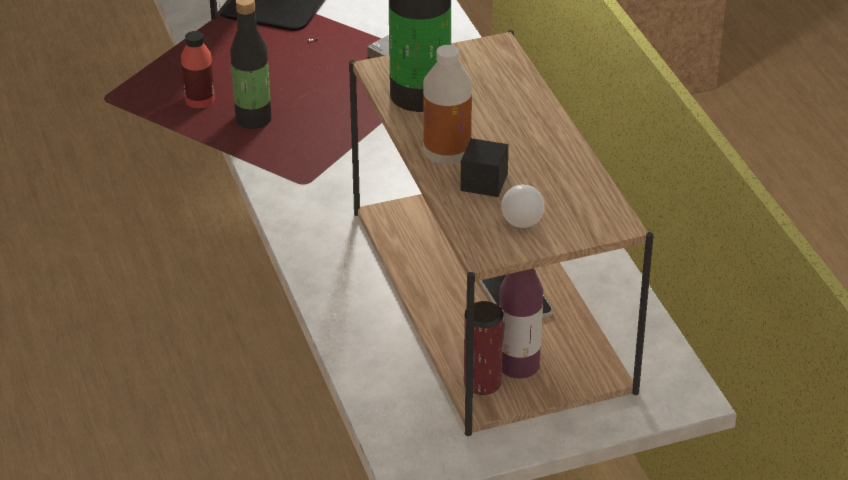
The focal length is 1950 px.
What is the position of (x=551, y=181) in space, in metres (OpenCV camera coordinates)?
(0.173, -0.079, 2.654)

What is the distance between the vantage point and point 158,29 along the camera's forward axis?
4.842 metres

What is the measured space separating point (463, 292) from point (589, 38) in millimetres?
747

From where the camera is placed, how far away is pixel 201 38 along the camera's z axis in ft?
10.552

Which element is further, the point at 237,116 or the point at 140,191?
the point at 140,191

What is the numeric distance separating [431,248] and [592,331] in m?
0.300

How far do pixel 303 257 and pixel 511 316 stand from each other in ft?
1.422

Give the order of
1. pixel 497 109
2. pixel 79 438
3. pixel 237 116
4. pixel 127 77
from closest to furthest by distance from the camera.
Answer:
pixel 497 109
pixel 237 116
pixel 79 438
pixel 127 77

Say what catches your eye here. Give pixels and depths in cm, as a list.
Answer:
- cube [484, 167]: 260.0 cm

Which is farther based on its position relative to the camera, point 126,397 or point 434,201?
point 126,397

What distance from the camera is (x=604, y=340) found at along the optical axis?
110.60 inches

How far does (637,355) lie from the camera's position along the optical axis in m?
2.693

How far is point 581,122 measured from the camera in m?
3.584

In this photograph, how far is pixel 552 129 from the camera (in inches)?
108.16

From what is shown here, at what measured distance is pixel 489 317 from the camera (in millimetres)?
2646

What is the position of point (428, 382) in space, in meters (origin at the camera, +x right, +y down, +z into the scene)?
(0.006, 0.201, 2.762)

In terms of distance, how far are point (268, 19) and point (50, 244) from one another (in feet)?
3.178

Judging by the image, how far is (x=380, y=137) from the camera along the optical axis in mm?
3219
